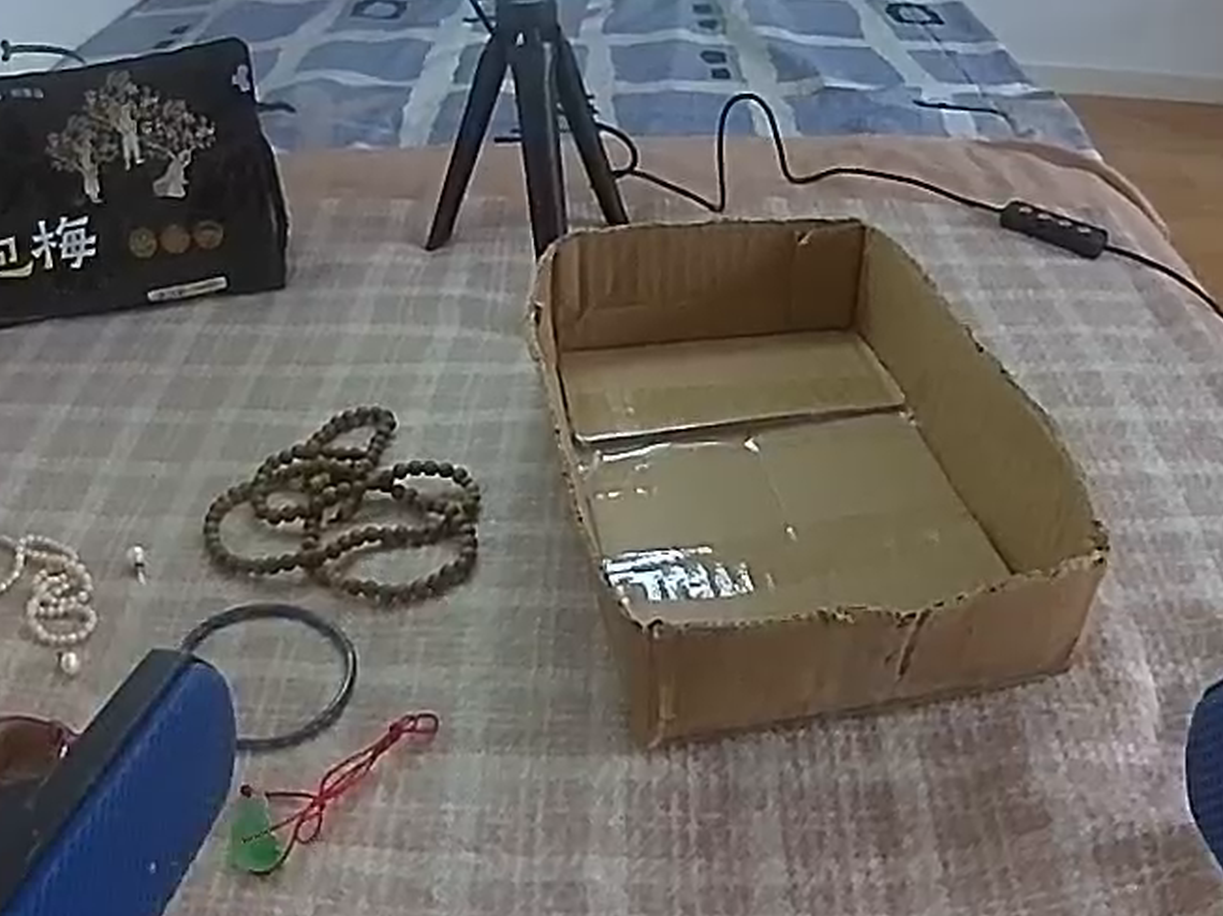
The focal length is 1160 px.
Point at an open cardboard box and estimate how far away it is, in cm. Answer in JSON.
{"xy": [1034, 446], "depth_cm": 42.6}
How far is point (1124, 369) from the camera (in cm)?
56.6
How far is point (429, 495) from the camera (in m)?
0.478
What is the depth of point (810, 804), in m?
0.347
